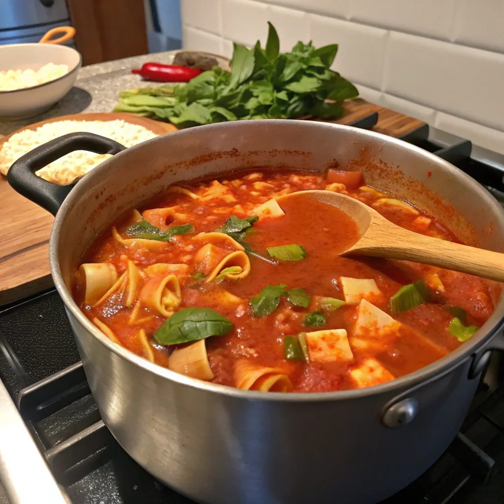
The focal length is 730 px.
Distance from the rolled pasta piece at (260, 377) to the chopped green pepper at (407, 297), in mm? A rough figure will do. 113
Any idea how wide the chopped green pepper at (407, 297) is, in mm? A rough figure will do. 14
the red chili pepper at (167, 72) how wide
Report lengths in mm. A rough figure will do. 19
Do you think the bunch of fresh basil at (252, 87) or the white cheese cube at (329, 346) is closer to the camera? white cheese cube
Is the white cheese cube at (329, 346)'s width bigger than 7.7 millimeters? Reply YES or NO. YES
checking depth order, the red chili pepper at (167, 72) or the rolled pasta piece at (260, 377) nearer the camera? rolled pasta piece
